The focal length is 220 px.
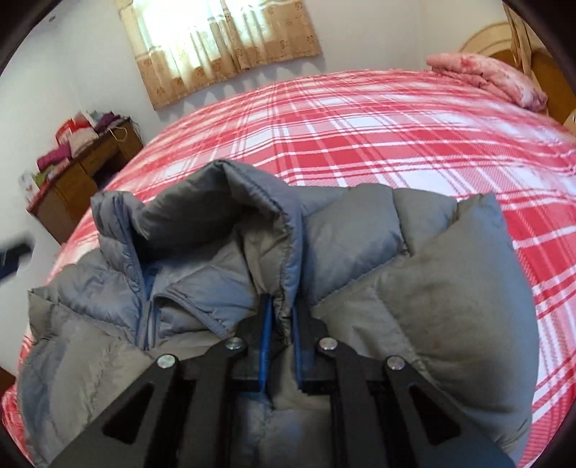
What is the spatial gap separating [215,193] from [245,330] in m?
0.077

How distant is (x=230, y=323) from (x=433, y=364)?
9.8 centimetres

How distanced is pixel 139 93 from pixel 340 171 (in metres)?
2.153

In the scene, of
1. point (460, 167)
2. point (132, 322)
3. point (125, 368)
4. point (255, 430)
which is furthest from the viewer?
point (460, 167)

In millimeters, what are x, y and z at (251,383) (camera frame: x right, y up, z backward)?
(-10, -46, -63)

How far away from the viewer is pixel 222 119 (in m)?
0.492

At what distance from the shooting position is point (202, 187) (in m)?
0.120

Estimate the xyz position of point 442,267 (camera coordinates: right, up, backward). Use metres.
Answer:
(0.070, -0.009, -0.077)

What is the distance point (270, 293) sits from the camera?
0.109 meters

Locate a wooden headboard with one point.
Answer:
(540, 65)

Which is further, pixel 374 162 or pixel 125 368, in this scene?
pixel 374 162

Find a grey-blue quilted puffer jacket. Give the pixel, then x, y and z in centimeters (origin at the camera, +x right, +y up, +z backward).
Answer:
(360,252), at (4.0, -0.4, -10.6)

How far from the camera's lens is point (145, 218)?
14.7cm

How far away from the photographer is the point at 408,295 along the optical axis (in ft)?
0.271

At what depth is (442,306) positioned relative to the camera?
0.224 feet

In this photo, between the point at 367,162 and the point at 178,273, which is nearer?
the point at 178,273

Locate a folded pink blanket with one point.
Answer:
(490, 77)

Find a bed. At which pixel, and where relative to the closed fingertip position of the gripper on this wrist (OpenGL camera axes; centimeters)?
[396,137], offset (14.2, 17.0, -9.3)

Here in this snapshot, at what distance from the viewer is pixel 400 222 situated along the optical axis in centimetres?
11.2

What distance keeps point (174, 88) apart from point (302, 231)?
1.992 metres

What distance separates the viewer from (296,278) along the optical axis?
4.15 inches
